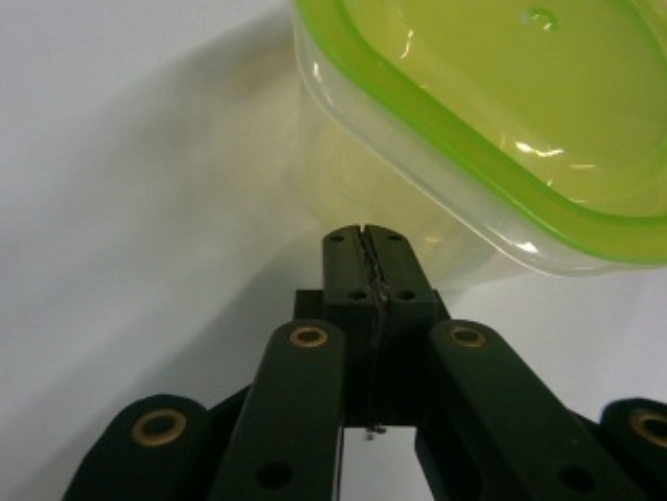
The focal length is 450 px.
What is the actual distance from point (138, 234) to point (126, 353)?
29mm

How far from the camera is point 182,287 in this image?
108 millimetres

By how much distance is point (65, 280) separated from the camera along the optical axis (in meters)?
0.100

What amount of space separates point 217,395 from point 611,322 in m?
0.124

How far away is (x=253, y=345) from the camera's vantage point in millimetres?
108

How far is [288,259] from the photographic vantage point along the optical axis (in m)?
0.119

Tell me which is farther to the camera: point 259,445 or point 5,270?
point 5,270

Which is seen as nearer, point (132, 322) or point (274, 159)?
point (132, 322)

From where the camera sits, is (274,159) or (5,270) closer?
(5,270)

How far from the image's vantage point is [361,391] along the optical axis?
0.082m

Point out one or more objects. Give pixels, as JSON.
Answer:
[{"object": "container", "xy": [542, 115]}]

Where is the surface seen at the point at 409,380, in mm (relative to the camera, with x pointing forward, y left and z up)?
(82, -14, -23)

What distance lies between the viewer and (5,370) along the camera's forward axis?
0.293 ft

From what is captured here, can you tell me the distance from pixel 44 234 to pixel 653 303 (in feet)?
0.605

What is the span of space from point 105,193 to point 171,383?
50mm

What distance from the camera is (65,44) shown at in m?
0.124

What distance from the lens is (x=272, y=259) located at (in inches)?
4.65

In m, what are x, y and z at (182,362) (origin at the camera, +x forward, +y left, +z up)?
(0.101, 0.034, -0.025)
